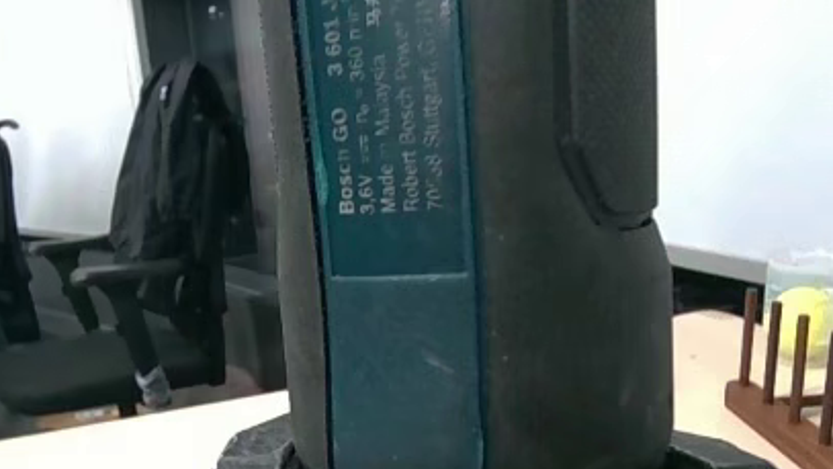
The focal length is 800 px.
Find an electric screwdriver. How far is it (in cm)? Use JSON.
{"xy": [459, 13], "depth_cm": 6.3}
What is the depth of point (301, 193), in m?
0.070
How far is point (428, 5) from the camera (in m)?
0.063
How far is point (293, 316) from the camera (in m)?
0.074
